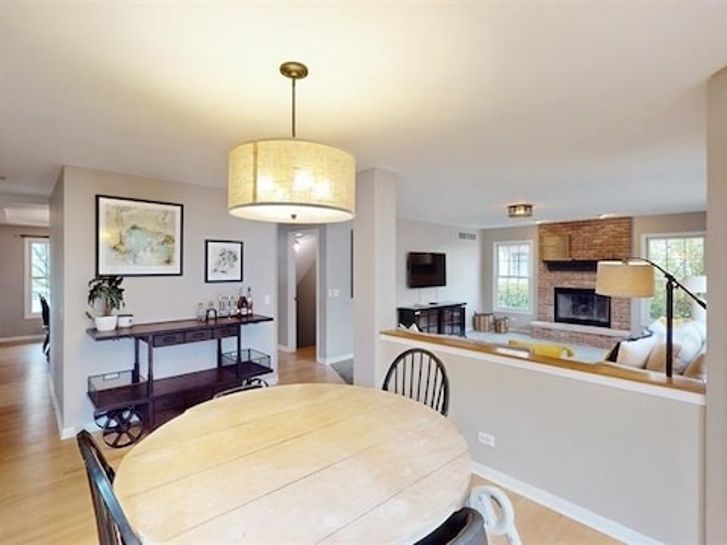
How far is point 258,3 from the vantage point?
1.28m

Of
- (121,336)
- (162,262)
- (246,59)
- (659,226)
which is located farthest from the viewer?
(659,226)

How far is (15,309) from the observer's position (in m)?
7.08

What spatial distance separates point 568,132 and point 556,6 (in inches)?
56.3

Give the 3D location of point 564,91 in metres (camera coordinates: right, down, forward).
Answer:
(1.00, -0.90, 1.97)

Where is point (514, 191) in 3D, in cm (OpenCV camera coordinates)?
(174, -94, 455)

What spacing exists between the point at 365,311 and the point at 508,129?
175 cm

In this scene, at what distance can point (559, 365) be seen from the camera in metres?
2.38

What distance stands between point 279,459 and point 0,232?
8.62 m

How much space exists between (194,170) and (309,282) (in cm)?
416

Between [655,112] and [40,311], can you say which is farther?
[40,311]

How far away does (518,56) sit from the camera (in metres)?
1.63

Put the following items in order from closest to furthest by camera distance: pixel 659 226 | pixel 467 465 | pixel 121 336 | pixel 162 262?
pixel 467 465
pixel 121 336
pixel 162 262
pixel 659 226

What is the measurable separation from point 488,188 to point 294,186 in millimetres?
3374

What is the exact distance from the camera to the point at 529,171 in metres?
3.62

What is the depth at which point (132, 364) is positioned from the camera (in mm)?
3592

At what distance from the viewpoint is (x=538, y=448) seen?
2.46m

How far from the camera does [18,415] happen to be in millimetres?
3610

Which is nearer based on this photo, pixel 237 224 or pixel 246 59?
pixel 246 59

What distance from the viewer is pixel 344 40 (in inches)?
58.7

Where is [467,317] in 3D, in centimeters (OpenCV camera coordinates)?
(219, 95, 834)

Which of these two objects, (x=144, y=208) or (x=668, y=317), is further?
(x=144, y=208)

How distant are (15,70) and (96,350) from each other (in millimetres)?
2471
